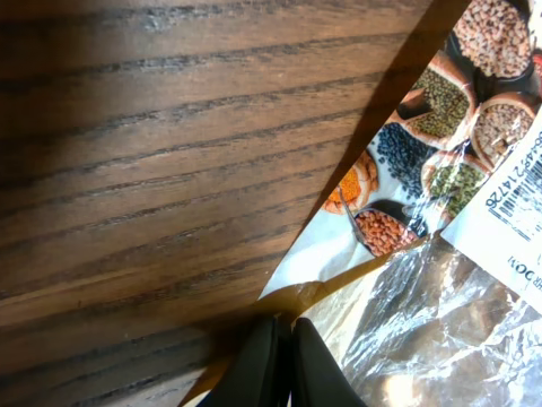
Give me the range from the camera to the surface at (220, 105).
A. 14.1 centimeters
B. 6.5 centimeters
B
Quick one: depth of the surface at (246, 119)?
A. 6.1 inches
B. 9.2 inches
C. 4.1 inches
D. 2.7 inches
D
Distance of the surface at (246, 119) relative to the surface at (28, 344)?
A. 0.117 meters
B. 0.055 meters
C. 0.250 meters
B
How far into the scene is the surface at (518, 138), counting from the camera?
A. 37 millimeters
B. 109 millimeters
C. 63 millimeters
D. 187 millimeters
B
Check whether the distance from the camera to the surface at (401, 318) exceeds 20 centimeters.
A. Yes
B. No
B
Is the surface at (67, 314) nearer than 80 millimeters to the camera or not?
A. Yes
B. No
A
